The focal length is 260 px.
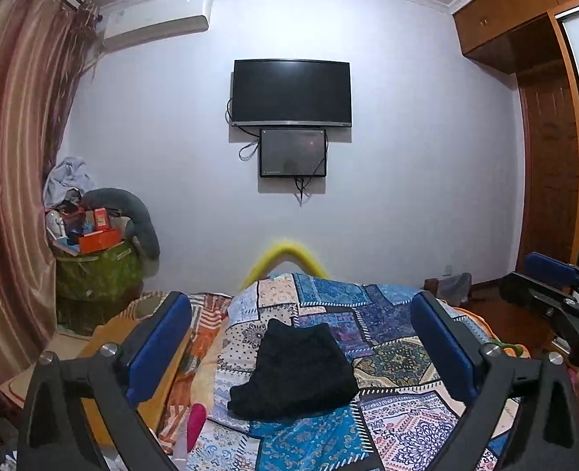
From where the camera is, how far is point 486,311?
1.58 meters

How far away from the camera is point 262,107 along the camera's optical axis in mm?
1423

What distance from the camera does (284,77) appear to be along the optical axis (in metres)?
1.39

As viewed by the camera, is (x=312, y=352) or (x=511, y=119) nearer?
(x=312, y=352)

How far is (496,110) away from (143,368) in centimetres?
260.3

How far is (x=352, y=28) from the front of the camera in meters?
1.37

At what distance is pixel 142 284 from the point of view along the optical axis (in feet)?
5.48

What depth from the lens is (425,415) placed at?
0.34 meters

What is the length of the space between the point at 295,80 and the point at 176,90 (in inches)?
30.90

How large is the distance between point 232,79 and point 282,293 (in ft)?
4.40

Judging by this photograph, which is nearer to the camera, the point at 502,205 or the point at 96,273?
the point at 96,273

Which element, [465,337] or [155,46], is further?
[155,46]

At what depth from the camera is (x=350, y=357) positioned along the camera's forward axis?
0.59 meters

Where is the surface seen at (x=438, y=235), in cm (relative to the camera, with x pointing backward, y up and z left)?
(-176.2, -1.1, -112.4)

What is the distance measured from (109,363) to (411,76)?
204.4cm

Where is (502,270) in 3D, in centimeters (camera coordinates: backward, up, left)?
(-191.5, -37.6, -203.4)

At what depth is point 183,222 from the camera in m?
1.61
